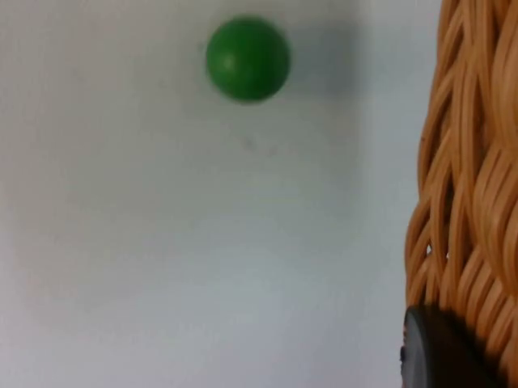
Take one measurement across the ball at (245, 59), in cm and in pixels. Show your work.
True span ~ 4.5 cm
Opposite edges: (205, 59), (290, 59)
Span in the image = 290 - 205 = 85 px
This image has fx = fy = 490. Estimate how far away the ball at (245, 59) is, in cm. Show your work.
Depth = focal length * true span / span in the image = 490 * 4.5 / 85 = 25.9 cm
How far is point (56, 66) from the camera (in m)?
0.246
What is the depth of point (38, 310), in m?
0.262
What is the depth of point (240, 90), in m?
0.253
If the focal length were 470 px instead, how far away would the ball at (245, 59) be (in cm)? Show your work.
Depth = focal length * true span / span in the image = 470 * 4.5 / 85 = 24.9 cm
